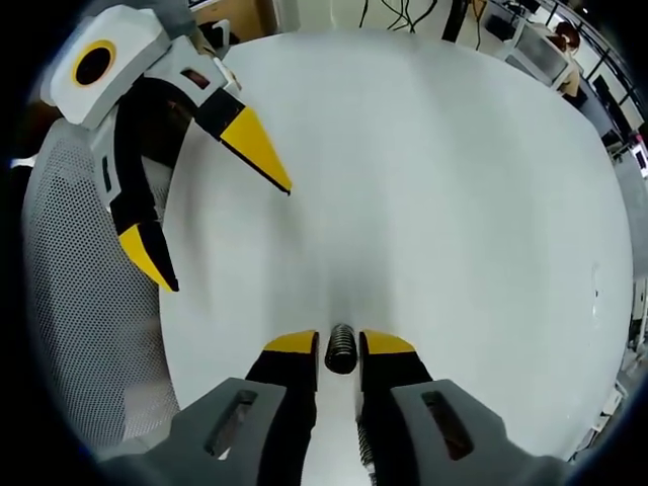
The 3D distance between point 320,396 and point 506,280 comes to 18.0 cm.
The distance between the lens and point 506,280 is 14.0 cm.
From the viewpoint of this photo, point 320,396 is 12.7 cm away.
